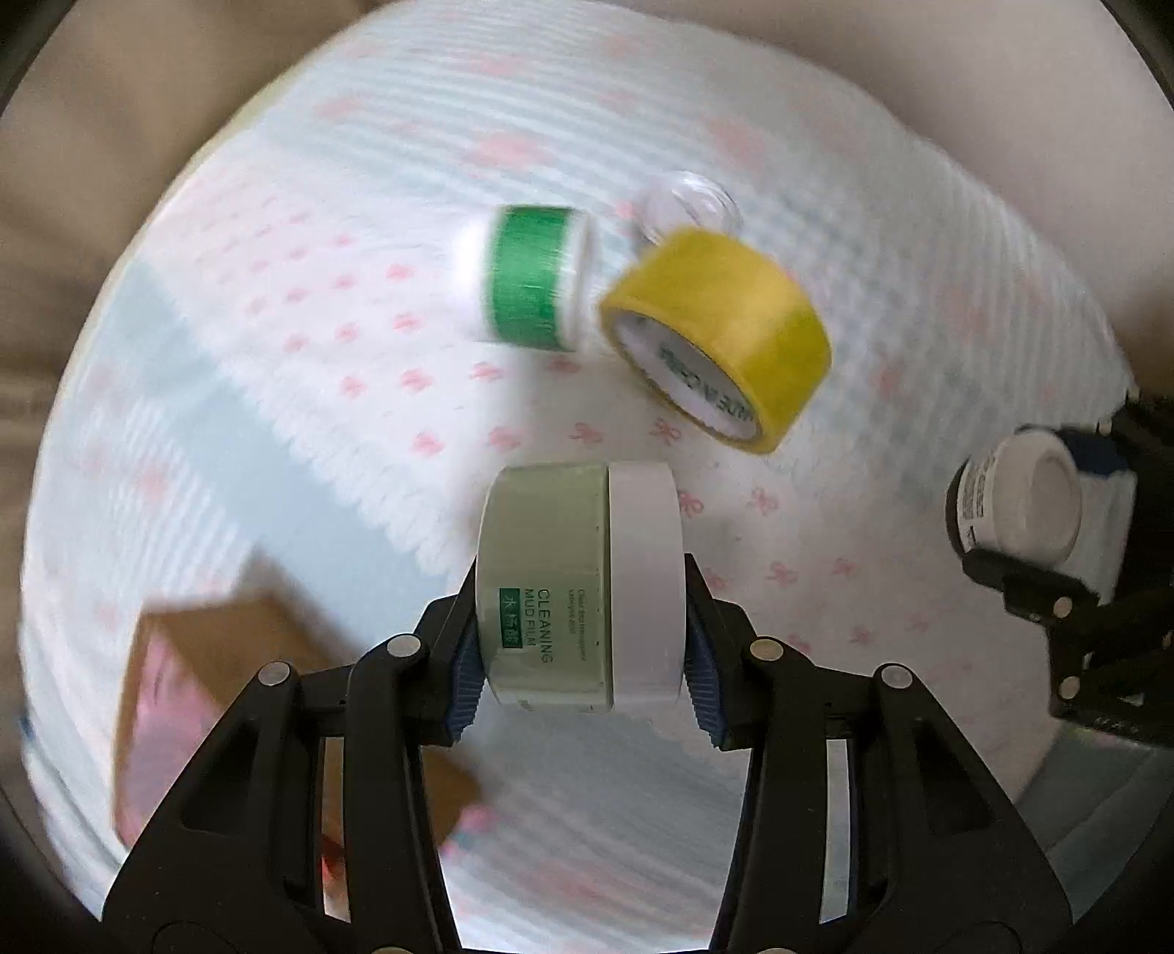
Q: Which of the two, the pale green jar or the yellow tape roll, is further from the camera? Tell me briefly.
A: The yellow tape roll.
Q: Is the pale green jar more than 2 cm wide, edge to edge? True or false?
A: True.
Q: What's the distance from my viewpoint to the green label? Answer in a sentence.
A: The camera is 19.7 cm from the green label.
Q: distance from camera to the pale blue cloth? Tell me briefly.
A: Around 24.5 cm.
